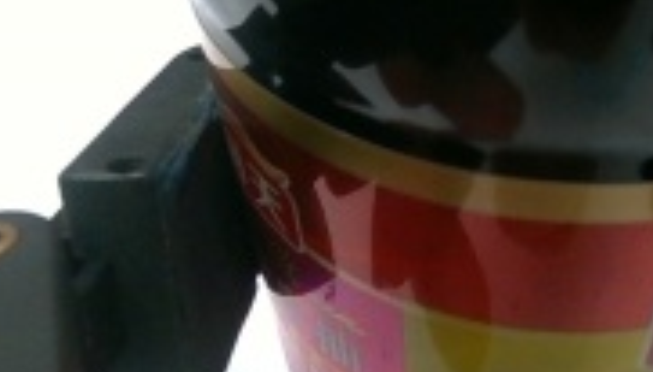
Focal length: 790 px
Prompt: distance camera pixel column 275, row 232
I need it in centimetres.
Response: 8.1 cm.

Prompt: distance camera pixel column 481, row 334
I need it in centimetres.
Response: 7.2 cm.

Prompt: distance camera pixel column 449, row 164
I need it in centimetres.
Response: 6.0 cm.

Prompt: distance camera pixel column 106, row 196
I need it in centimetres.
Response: 8.0 cm.

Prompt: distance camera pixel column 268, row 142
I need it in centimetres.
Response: 7.1 cm.

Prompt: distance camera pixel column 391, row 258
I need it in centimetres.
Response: 7.0 cm.

